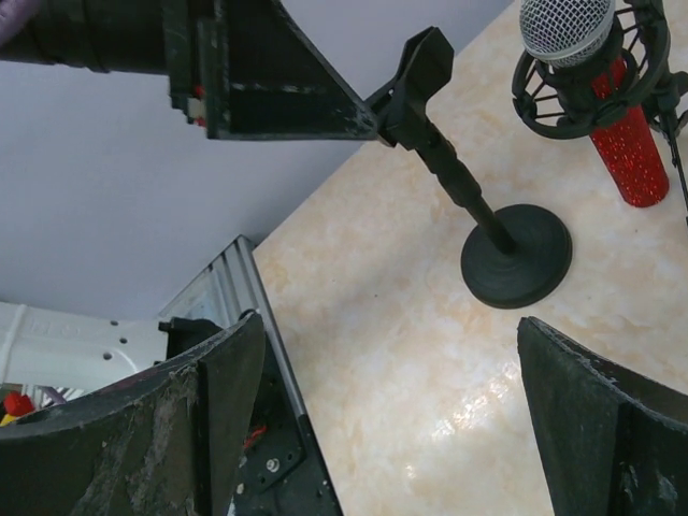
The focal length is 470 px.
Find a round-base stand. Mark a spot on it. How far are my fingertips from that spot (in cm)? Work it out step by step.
Where the fingertips would meet: at (391, 325), depth ≈ 14.9 cm
Round-base stand: at (512, 280), depth ≈ 43.4 cm
Ahead = object depth − fingertip depth = 43.4 − 14.9 = 28.5 cm
Right of the fingertips ≈ 10.5 cm
Down from the fingertips ≈ -0.3 cm
Total distance = √(ahead² + right² + down²) = √(28.5² + 10.5² + (-0.3)²) = 30.4 cm
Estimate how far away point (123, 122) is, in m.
0.59
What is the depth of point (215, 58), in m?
0.20
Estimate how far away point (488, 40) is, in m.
0.65
